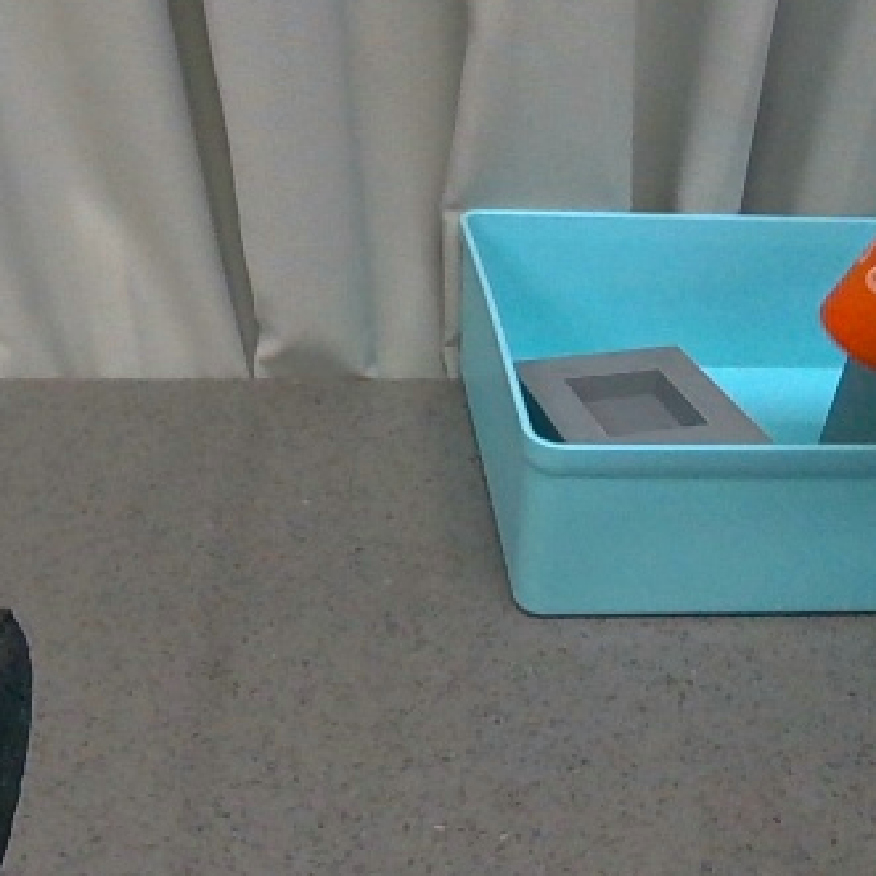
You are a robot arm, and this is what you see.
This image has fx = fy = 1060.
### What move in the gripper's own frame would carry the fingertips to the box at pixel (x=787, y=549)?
7.0 inches to the right; 8.0 inches down; 11.6 inches forward

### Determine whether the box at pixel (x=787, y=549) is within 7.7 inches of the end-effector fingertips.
Nope

